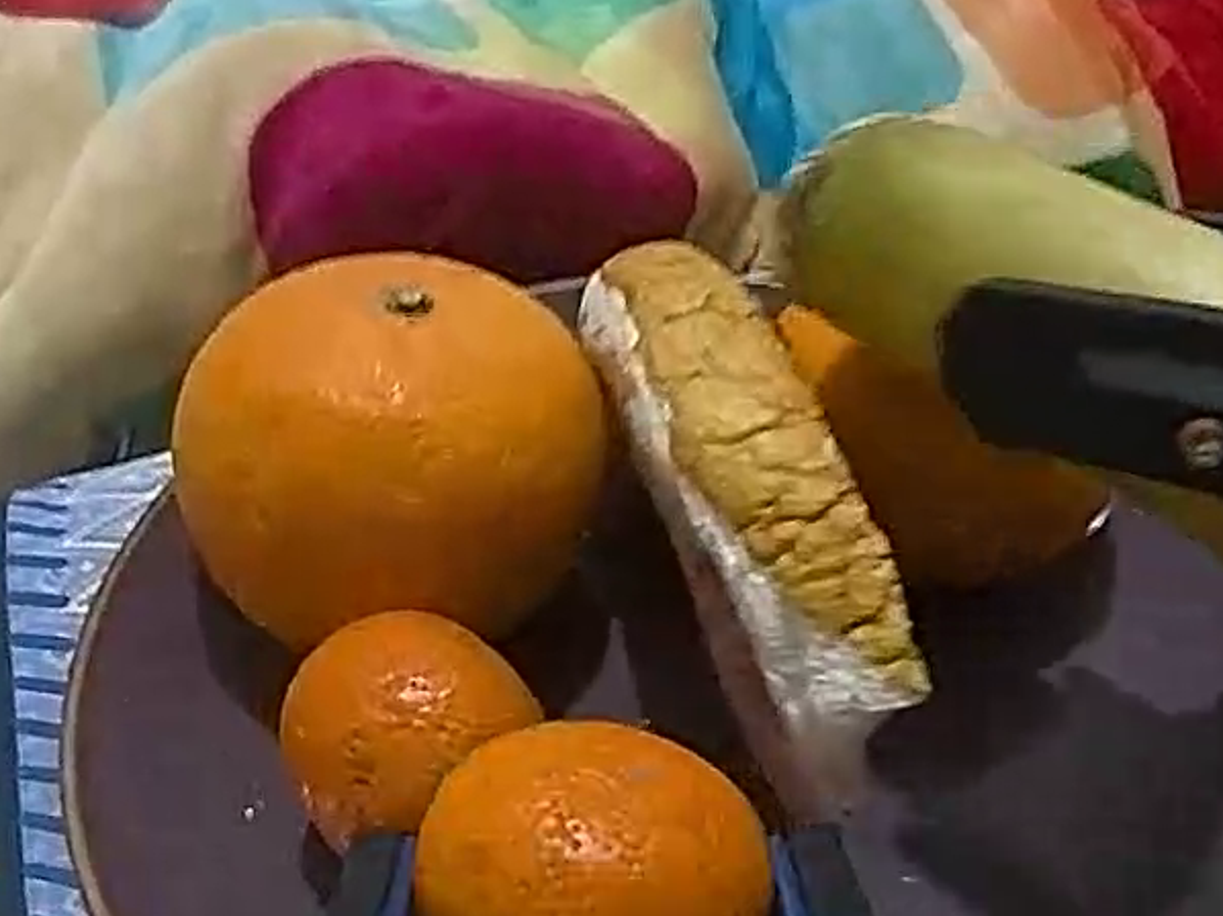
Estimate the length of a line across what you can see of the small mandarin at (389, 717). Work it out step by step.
True size ≈ 3.0 cm
Endpoints: (299, 795), (481, 639)
Apparent size = √((481 - 299)² + (795 - 639)²) = 240 px
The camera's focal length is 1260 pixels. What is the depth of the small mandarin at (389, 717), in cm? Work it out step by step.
Distance = focal length × true size / apparent size = 1260 × 3.0 / 240 = 15.8 cm
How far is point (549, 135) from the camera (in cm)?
39.1
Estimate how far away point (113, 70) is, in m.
0.442
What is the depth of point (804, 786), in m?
0.160
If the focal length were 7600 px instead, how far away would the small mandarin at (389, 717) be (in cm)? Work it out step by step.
Distance = focal length × true size / apparent size = 7600 × 3.0 / 240 = 95.0 cm
